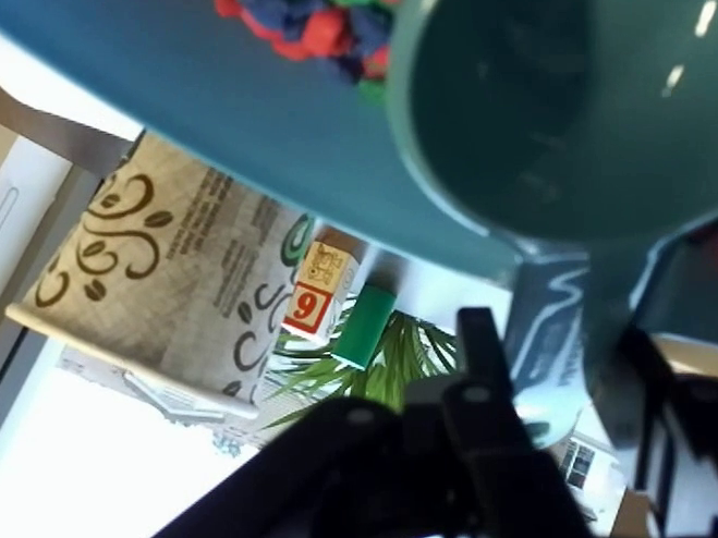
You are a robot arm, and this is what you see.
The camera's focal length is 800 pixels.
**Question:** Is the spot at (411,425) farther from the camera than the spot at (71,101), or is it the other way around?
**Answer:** spot at (71,101)

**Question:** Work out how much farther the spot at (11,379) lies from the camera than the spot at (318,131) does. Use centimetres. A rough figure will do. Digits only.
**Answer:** 144

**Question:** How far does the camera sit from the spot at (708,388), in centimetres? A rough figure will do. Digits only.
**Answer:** 13

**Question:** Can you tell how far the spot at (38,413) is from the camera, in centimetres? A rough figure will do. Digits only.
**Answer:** 167

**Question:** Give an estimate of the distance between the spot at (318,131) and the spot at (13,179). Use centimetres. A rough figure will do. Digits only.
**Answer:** 159

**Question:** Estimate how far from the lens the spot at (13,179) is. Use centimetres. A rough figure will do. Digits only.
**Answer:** 159

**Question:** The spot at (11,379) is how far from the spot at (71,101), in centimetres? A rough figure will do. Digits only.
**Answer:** 129

